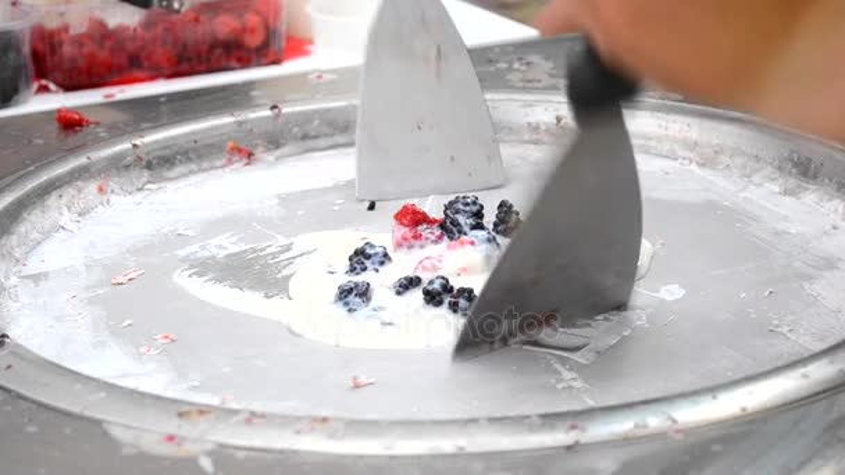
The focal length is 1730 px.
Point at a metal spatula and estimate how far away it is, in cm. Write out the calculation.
Position in the image: (569, 228)
Opposite edges: (524, 342), (627, 81)
Span in pixels = √((627 − 524)² + (342 − 81)²) = 281 px
True span ≈ 12.0 cm
Distance from the camera = focal length × true span ÷ span in pixels = 1730 × 12.0 ÷ 281 = 73.9 cm
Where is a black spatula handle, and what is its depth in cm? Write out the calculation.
Position in the image: (595, 81)
Opposite edges: (569, 61), (621, 100)
Span in pixels = √((621 − 569)² + (100 − 61)²) = 65 px
True span ≈ 2.6 cm
Distance from the camera = focal length × true span ÷ span in pixels = 1730 × 2.6 ÷ 65 = 69.2 cm
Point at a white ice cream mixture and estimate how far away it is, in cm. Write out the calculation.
Position in the image: (382, 310)
Opposite edges: (186, 289), (645, 268)
Span in pixels = √((645 − 186)² + (289 − 268)²) = 459 px
True span ≈ 20.9 cm
Distance from the camera = focal length × true span ÷ span in pixels = 1730 × 20.9 ÷ 459 = 78.8 cm
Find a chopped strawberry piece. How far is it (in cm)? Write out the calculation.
Position in the image: (416, 236)
Opposite edges: (392, 236), (442, 235)
Span in pixels = √((442 − 392)² + (236 − 235)²) = 50 px
True span ≈ 2.4 cm
Distance from the camera = focal length × true span ÷ span in pixels = 1730 × 2.4 ÷ 50 = 83.0 cm
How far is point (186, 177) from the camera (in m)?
0.952
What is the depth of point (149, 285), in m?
0.812
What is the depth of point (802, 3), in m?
0.590
